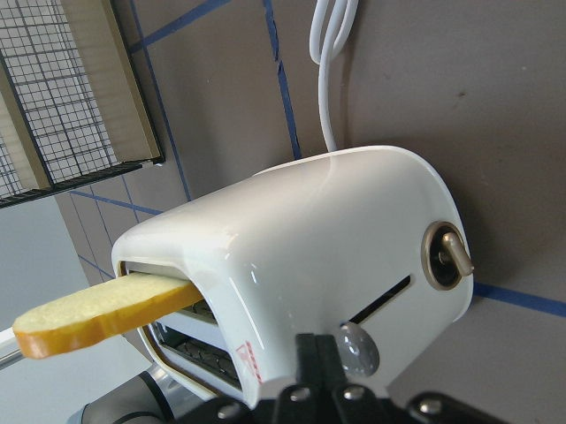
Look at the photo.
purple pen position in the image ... Purple pen not visible
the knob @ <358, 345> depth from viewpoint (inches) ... 6.4
